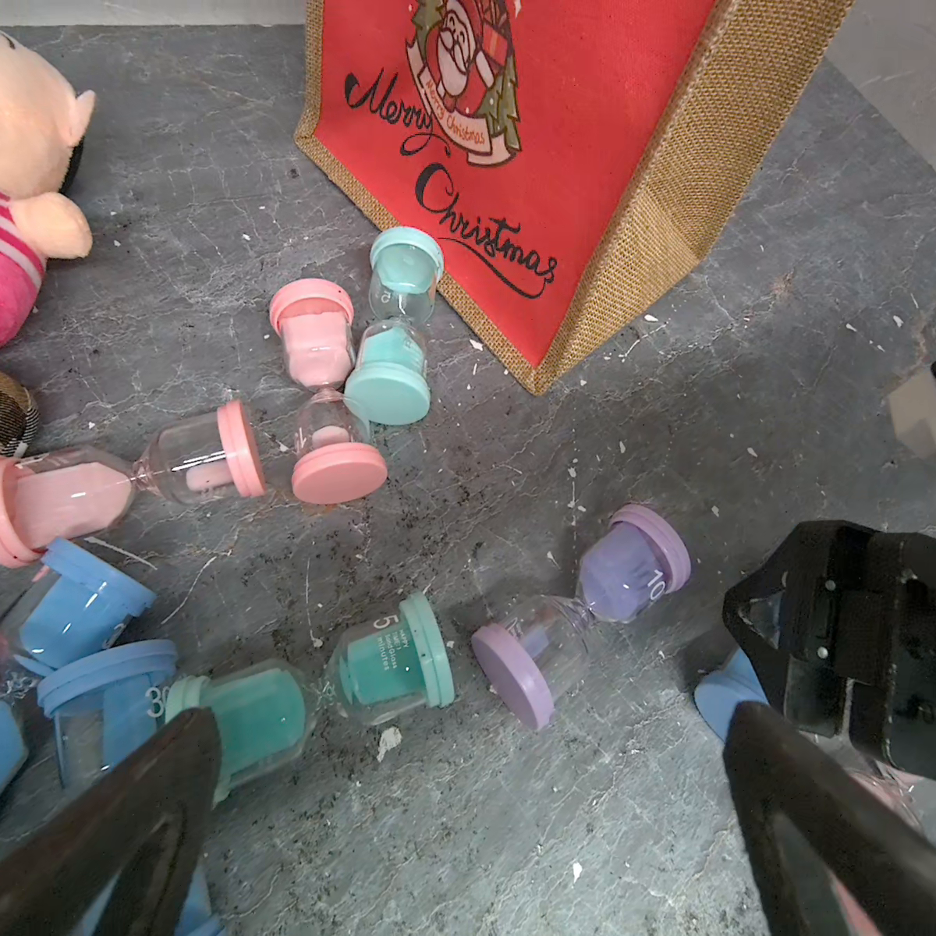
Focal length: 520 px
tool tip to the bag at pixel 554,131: 24.1 centimeters.
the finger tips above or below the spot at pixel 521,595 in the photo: Below.
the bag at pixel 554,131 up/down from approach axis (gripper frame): 10.1 centimeters up.
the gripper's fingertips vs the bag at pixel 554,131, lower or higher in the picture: Lower.
